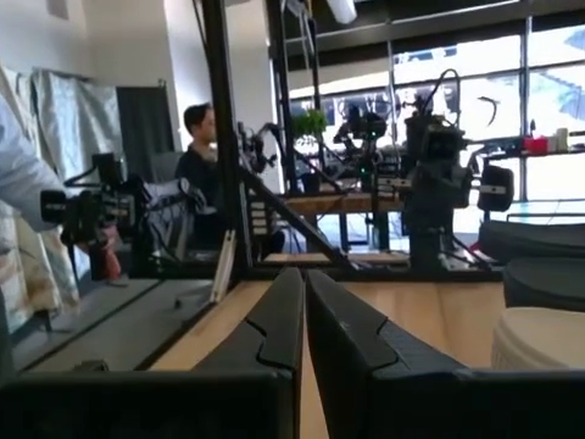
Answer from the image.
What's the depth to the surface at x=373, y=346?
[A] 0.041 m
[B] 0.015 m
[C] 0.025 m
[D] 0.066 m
D
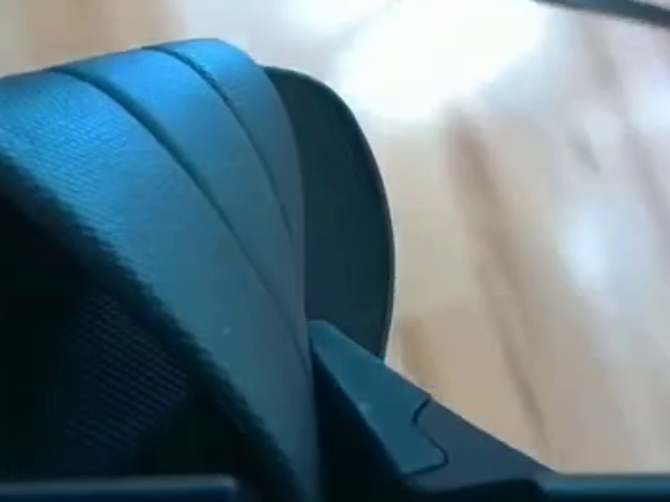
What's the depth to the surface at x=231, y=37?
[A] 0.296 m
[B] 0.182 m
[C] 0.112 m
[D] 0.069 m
B
